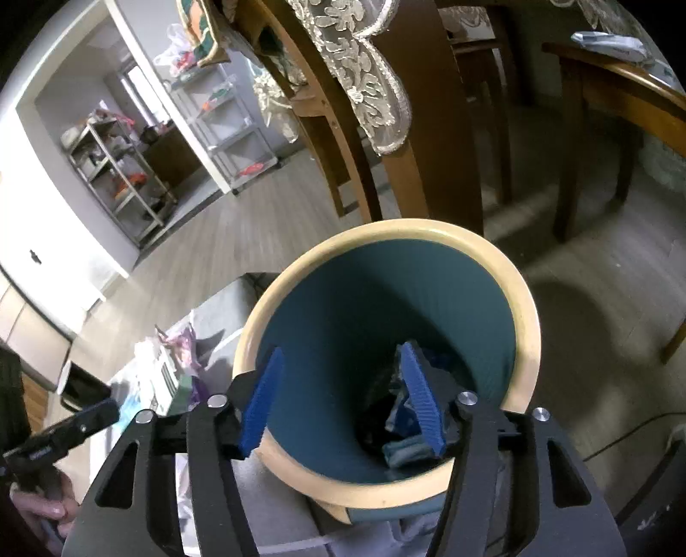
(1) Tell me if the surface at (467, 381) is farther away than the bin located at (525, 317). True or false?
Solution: true
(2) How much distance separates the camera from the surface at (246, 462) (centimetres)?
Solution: 18.9 centimetres
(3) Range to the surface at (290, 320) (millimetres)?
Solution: 286 millimetres
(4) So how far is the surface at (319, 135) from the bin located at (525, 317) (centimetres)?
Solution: 69.4 centimetres
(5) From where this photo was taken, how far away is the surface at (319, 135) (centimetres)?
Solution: 65.5 centimetres
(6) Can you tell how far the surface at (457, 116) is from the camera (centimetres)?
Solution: 22.8 centimetres
